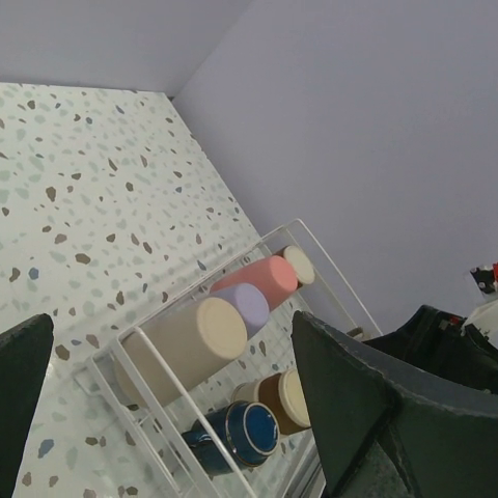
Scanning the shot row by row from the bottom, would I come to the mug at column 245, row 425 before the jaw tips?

yes

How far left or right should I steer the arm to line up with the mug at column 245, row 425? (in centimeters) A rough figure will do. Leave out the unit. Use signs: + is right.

6

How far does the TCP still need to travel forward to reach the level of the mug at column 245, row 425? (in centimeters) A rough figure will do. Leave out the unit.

5

